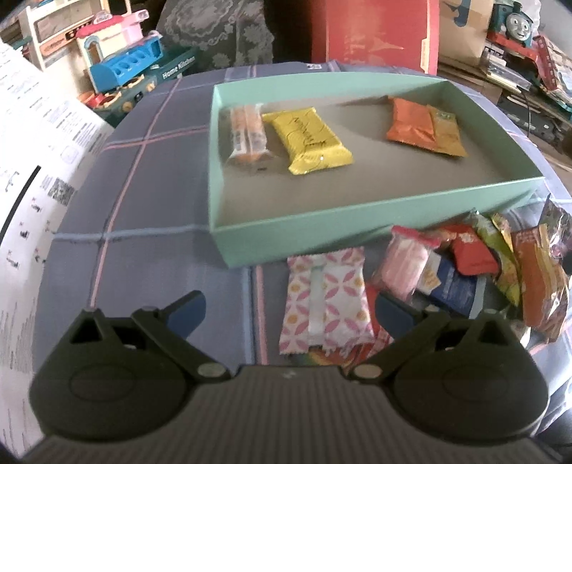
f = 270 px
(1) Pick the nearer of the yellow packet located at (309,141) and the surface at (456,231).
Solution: surface at (456,231)
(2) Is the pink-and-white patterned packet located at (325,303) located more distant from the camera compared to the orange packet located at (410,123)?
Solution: No
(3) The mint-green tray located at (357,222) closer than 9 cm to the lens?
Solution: No
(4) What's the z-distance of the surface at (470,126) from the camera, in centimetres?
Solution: 32.6
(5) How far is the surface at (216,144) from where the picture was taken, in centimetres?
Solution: 25.8
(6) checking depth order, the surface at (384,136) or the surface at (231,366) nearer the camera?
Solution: surface at (231,366)
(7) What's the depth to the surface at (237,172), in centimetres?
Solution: 27.4
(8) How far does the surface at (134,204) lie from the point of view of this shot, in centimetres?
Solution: 26.3
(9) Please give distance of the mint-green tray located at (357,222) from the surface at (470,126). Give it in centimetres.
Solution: 31.0
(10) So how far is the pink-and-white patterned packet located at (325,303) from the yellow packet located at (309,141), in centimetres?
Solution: 17.5
